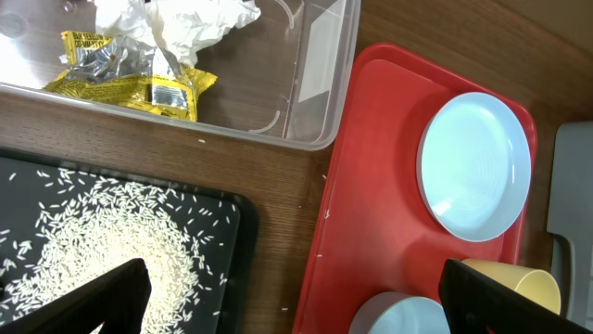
Would lining up on the black tray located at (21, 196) mean heading right? No.
How far should I advance the hand so its fingertips are level with the black tray? About 130 mm.
